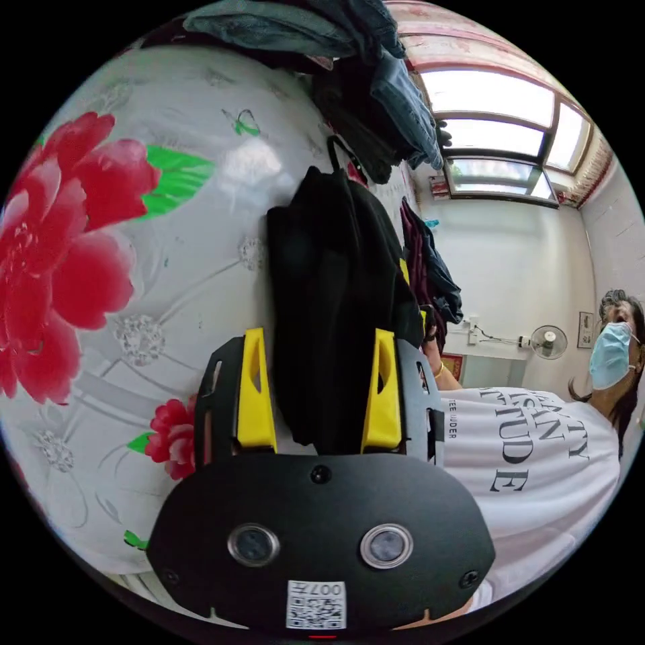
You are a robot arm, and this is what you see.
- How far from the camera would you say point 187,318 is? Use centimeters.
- About 11.8 cm
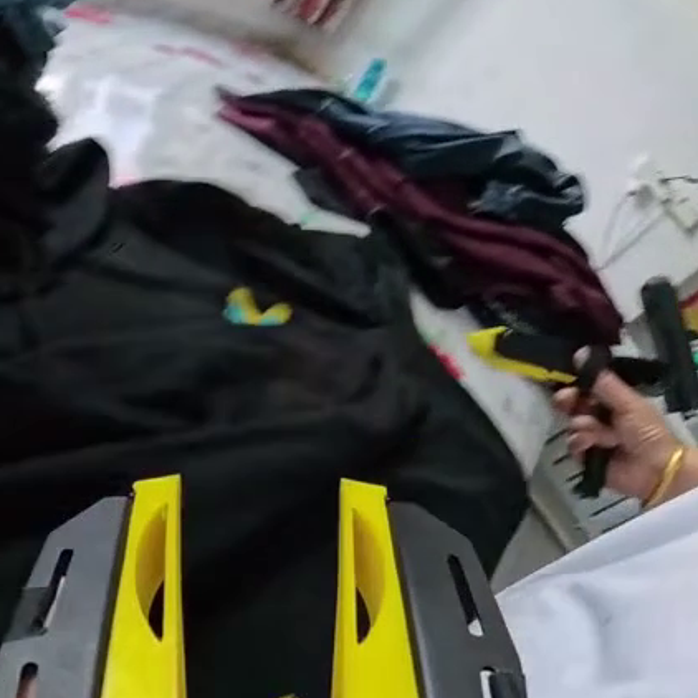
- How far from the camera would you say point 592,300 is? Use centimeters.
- About 80.2 cm
